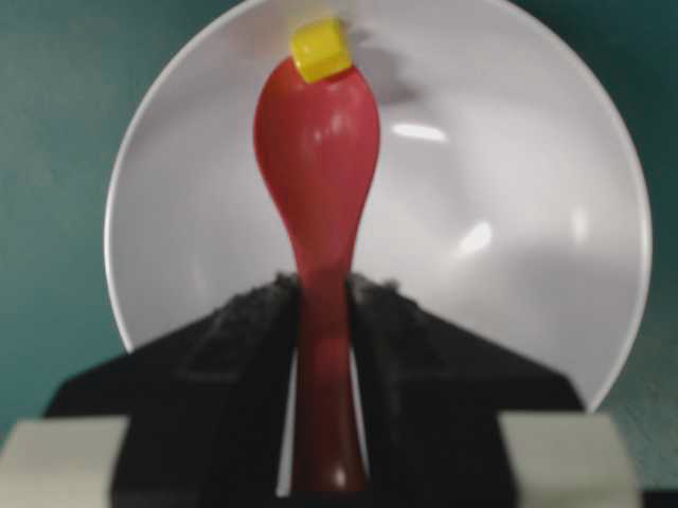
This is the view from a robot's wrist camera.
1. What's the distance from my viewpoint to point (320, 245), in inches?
6.7 in
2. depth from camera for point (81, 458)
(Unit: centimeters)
7.1 cm
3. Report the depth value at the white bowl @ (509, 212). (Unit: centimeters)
24.5 cm
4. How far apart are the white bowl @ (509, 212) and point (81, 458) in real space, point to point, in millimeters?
198 mm
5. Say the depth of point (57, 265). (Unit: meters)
0.287 m
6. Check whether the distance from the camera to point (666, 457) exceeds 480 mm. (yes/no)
no
